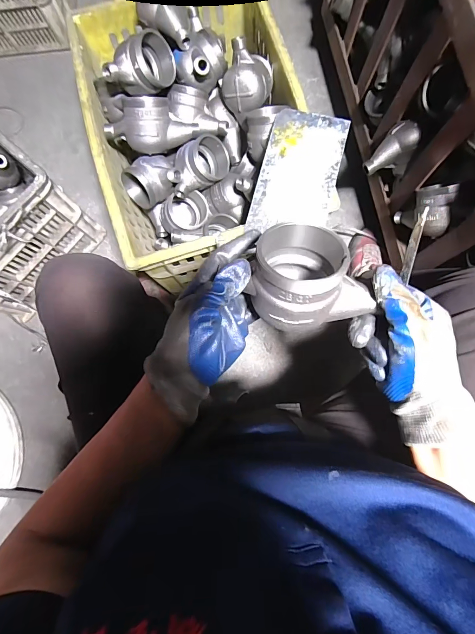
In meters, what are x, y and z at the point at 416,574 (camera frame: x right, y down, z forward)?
(0.094, 0.134, 0.171)

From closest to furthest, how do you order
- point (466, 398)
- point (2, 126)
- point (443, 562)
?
point (443, 562) → point (466, 398) → point (2, 126)

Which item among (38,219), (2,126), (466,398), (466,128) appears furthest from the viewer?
(2,126)

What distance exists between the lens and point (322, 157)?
1.716ft

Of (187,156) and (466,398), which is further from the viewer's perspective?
(187,156)

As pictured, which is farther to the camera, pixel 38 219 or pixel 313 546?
pixel 38 219

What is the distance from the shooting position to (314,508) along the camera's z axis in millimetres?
205

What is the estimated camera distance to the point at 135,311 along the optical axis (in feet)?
1.28

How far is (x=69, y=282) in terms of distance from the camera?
1.191ft

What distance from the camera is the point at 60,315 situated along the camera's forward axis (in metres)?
0.36

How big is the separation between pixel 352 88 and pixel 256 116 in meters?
0.32

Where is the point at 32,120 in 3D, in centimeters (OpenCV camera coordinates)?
(-57.0, -54.7, 91.1)

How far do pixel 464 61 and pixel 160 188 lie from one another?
18.73 inches

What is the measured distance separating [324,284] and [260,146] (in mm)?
413

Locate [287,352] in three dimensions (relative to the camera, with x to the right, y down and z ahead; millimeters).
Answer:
(122, 86, 793)

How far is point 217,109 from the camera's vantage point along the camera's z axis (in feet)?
2.08

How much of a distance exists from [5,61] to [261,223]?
3.222 feet

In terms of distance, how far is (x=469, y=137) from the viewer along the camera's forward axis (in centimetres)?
45.1

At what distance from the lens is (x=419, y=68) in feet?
1.67

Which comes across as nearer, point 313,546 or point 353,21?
point 313,546

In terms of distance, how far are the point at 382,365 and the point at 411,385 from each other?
3.0 cm

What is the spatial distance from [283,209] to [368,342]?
0.925 feet

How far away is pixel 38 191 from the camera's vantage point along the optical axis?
0.59 metres
